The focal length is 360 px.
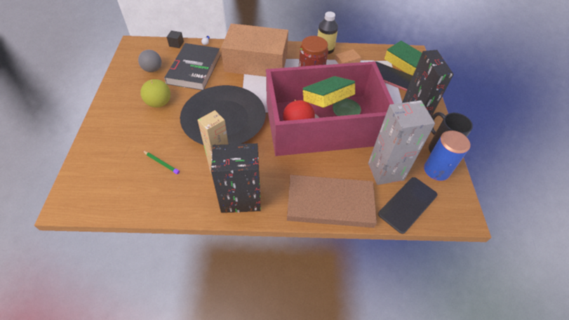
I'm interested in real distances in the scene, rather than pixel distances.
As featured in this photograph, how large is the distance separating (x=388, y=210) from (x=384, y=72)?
0.495m

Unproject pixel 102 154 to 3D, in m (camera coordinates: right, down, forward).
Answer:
(-0.466, -0.014, 0.920)

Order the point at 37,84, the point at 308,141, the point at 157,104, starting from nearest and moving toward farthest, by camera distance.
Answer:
the point at 308,141 < the point at 157,104 < the point at 37,84

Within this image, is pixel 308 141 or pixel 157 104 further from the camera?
pixel 157 104

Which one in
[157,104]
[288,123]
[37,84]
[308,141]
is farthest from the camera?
[37,84]

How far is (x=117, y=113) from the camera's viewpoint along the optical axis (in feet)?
3.295

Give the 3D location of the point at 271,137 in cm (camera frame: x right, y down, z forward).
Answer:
(-3.5, -6.1, 97.0)

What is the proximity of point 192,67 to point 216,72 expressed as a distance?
74mm

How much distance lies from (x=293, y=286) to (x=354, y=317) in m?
0.277

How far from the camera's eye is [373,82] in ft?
3.224

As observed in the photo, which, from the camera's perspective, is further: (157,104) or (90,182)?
(157,104)

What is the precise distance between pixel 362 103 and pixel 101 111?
74.3 cm

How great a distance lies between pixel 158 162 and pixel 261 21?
208.6 centimetres

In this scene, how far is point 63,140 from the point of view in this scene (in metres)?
1.981

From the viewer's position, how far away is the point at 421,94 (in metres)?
0.937

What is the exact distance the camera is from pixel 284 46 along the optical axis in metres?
1.069

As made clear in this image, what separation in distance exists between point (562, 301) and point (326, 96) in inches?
58.90

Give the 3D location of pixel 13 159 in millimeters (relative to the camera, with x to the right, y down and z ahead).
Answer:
(-1429, -2, 1897)

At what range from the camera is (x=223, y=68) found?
1108 millimetres

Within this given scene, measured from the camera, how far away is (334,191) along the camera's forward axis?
84.4cm

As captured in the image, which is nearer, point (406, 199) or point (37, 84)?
point (406, 199)

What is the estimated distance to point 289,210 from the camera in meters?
0.811

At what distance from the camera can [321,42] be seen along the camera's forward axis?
105.3 centimetres
